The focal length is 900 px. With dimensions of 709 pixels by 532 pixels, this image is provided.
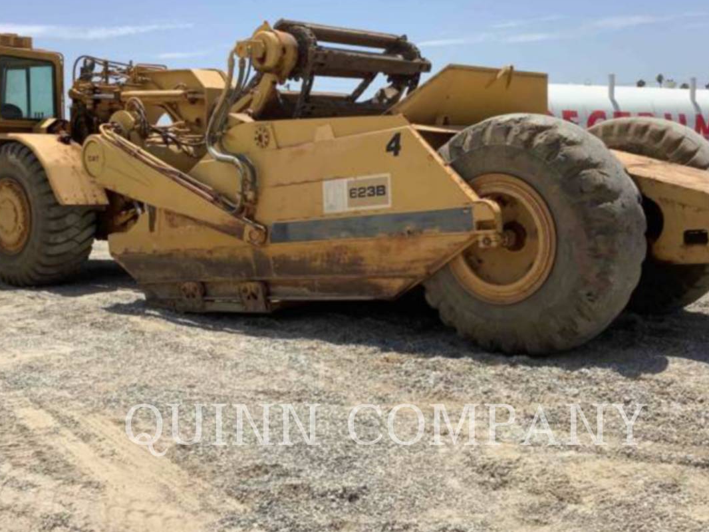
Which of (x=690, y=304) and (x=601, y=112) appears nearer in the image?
(x=690, y=304)

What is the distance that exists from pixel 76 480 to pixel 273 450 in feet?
2.84

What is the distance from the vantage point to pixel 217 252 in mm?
7349

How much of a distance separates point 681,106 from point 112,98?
1836cm

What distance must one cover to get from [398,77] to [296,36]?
1.37 meters

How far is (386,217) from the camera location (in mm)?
6135

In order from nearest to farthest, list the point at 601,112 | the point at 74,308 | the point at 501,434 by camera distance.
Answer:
the point at 501,434
the point at 74,308
the point at 601,112

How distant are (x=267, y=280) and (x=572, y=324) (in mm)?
2653

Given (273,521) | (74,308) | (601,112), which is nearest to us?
(273,521)

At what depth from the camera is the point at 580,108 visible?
70.8 feet

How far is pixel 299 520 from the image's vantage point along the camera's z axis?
3444mm

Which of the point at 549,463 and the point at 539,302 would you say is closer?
the point at 549,463

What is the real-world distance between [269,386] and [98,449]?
3.86ft

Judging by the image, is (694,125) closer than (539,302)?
No

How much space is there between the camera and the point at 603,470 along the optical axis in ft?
12.3

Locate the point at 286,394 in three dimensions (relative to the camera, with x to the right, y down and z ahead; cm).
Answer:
(-38, 72, 505)

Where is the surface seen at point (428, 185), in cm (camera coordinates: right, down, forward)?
(49, -53, 591)

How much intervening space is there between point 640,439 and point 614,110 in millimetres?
19266

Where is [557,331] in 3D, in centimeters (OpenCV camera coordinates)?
(121, 39, 534)

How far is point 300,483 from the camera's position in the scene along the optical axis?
376 centimetres

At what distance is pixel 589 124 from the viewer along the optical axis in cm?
2123

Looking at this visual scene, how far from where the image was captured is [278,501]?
3.62 meters

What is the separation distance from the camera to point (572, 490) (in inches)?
141
